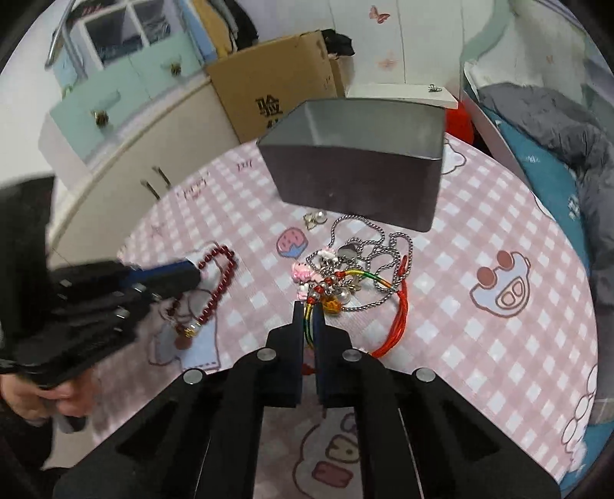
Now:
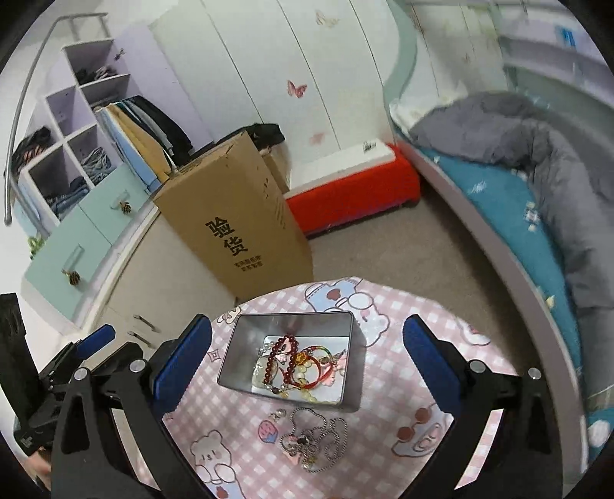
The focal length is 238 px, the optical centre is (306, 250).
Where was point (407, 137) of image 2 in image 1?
[474, 94]
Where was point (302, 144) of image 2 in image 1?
[370, 65]
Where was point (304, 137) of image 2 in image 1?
[373, 59]
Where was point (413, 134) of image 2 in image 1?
[481, 93]
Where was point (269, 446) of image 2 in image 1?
[286, 264]
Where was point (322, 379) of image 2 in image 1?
hidden
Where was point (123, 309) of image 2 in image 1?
[143, 158]
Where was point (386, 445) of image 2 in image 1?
[463, 285]
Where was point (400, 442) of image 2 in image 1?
[480, 287]
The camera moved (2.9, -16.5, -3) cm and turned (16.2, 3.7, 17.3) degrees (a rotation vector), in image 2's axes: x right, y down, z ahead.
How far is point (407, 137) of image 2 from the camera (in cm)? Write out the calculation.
Match in image 1: (474, 94)
Lens distortion: too large to triangulate
Depth by eye: about 118.1 cm
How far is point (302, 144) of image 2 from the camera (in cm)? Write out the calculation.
Match in image 1: (370, 65)
Lens distortion: too large to triangulate
Depth by eye: about 145.0 cm
